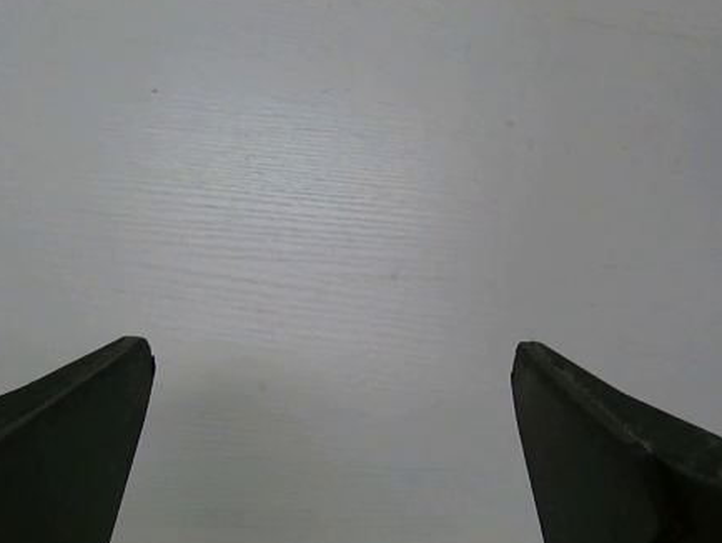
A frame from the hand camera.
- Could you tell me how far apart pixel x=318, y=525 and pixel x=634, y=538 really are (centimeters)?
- Best guess: 29.4 cm.
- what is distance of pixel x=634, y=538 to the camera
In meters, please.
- About 0.084 m.
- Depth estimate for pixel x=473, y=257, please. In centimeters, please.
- Pixel x=473, y=257 sits about 39.0 cm away.
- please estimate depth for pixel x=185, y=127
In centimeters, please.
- The depth is 36.7 cm.
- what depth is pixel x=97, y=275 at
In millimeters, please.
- Maybe 348 mm.
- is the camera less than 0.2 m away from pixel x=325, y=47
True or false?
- false
